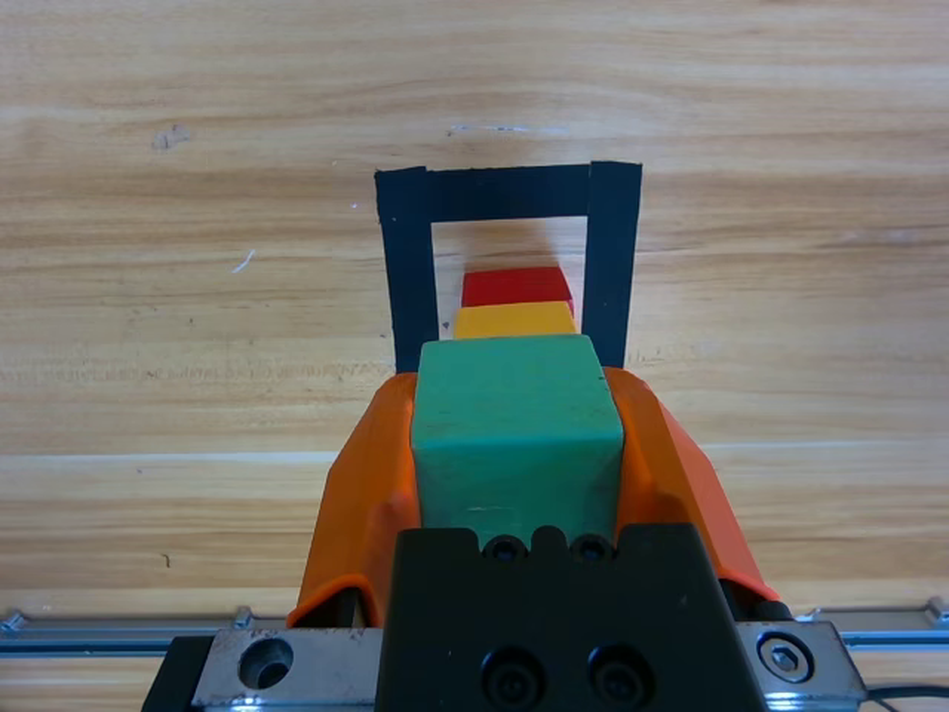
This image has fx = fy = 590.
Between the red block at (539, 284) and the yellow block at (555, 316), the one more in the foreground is the yellow block.
